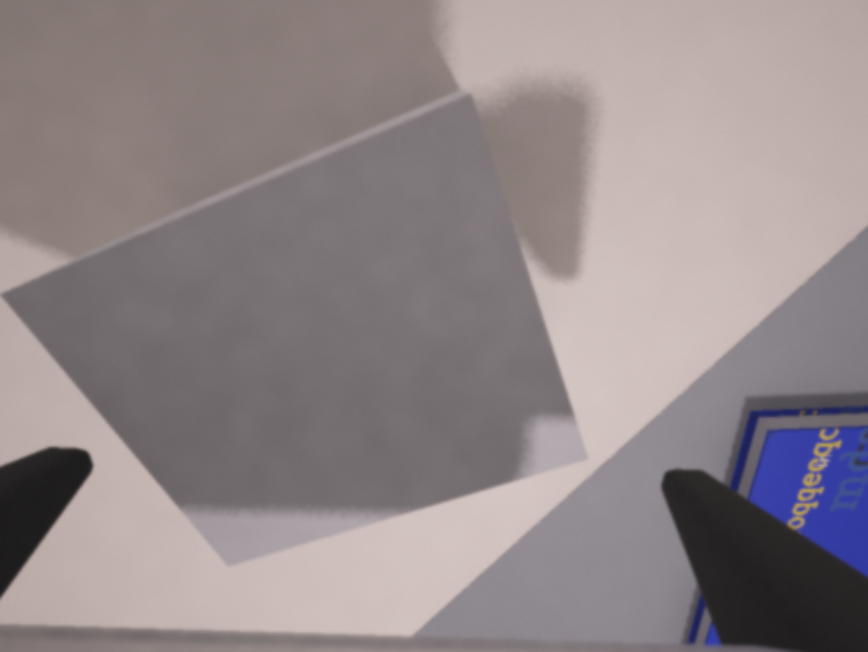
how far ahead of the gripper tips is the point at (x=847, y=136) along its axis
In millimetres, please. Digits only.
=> 44
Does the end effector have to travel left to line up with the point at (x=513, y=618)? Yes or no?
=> No.
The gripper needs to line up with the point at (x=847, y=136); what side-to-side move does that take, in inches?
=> right 3.5
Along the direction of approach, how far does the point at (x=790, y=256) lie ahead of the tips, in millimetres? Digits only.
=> 45
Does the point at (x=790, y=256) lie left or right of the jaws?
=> right
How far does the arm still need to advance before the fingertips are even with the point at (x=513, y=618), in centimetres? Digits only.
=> 4.7
